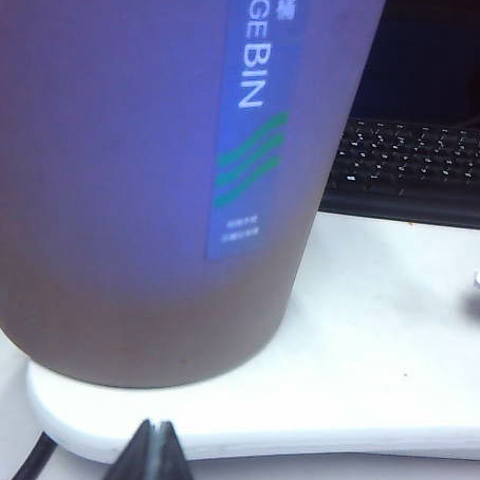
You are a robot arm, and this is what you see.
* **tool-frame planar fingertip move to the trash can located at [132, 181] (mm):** 15 left; 18 up
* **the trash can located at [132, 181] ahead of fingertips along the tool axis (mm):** 82
